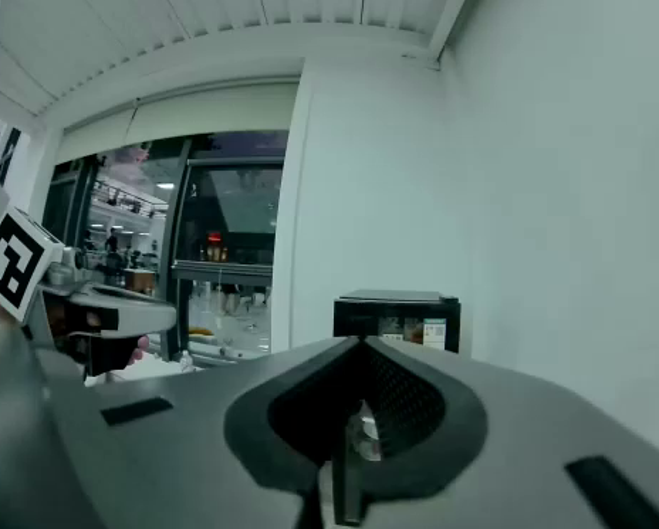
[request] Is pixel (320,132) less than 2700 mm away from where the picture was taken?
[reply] Yes
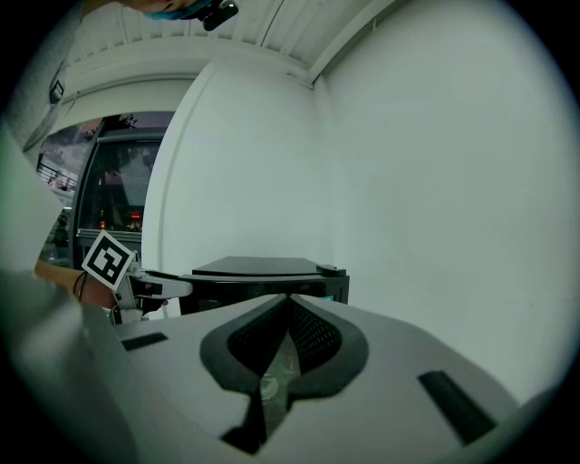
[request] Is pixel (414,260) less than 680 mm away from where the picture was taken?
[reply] Yes
